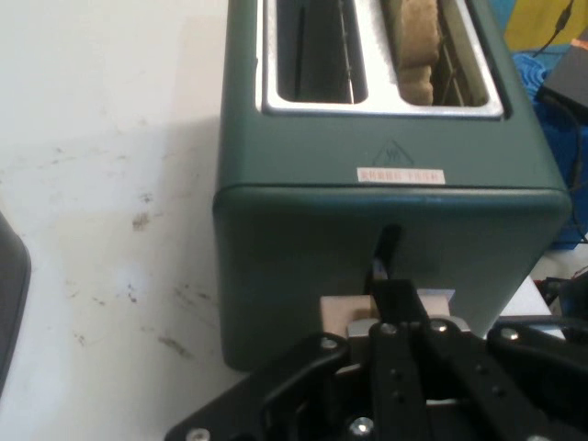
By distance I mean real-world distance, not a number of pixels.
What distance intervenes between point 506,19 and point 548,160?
104.3 centimetres

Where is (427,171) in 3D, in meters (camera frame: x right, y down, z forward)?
(0.047, -0.017, 0.197)

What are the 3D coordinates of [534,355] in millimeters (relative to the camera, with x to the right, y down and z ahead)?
(56, 32, 131)

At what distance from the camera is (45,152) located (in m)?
0.404

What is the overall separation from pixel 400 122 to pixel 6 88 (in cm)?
36.2

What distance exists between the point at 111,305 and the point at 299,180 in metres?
0.190

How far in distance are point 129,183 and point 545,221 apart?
0.282 metres

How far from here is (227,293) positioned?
9.29 inches

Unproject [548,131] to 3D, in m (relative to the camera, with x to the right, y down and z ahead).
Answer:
(0.369, -0.128, 0.817)

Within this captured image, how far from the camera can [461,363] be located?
119 mm

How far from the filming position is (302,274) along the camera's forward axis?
221 millimetres

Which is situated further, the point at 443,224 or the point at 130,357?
the point at 130,357

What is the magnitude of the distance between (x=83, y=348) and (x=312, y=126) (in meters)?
0.197

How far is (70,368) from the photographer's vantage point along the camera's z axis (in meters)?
0.307

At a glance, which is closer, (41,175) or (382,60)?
(382,60)

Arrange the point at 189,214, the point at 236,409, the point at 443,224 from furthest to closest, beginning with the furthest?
the point at 189,214 > the point at 443,224 > the point at 236,409

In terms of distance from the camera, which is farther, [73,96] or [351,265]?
[73,96]

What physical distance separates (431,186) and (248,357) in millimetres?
144

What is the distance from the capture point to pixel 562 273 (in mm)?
1038

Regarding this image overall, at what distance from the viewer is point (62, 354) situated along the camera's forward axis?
31.2 centimetres

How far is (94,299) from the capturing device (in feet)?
1.095

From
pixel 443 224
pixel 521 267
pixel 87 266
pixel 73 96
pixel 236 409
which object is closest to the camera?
pixel 236 409

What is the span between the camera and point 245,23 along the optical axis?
244mm
